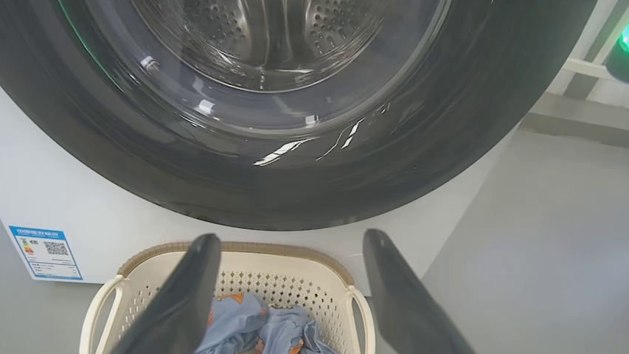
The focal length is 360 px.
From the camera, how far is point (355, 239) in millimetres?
495

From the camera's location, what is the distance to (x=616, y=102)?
47.84 inches

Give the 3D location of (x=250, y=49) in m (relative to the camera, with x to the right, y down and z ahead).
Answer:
(-0.067, -0.133, 0.375)

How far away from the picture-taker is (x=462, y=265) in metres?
0.714

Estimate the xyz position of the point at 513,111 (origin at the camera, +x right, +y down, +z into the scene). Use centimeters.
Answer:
(17.1, -5.6, 31.7)

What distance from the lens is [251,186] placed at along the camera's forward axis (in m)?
0.374

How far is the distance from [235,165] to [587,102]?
1.386 metres

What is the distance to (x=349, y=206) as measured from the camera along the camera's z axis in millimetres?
388

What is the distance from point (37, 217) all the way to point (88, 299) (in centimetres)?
15.7

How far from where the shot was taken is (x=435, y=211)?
0.470 m

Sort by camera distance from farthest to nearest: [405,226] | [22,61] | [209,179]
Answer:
1. [405,226]
2. [209,179]
3. [22,61]

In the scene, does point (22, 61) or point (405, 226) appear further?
point (405, 226)

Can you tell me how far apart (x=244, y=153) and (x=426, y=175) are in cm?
18.3

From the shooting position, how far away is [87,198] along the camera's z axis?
0.410 m

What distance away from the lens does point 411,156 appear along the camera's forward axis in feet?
1.172

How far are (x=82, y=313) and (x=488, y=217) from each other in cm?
81.9

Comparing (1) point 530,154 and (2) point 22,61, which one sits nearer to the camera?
(2) point 22,61

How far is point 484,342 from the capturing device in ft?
1.922

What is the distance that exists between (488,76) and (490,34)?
0.034 m

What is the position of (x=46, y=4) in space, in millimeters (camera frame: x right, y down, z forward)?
(-208, -134, 267)

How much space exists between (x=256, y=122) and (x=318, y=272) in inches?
8.84

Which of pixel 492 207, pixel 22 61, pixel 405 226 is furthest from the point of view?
pixel 492 207

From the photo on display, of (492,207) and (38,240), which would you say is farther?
(492,207)
